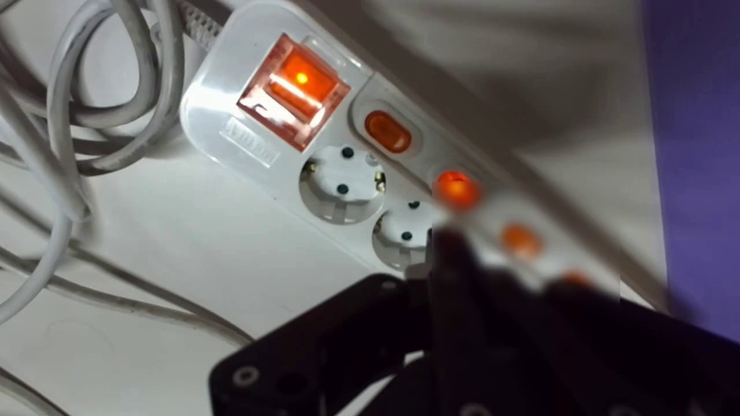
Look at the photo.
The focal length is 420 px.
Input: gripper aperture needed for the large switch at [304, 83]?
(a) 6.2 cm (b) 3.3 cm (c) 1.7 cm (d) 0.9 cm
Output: (b)
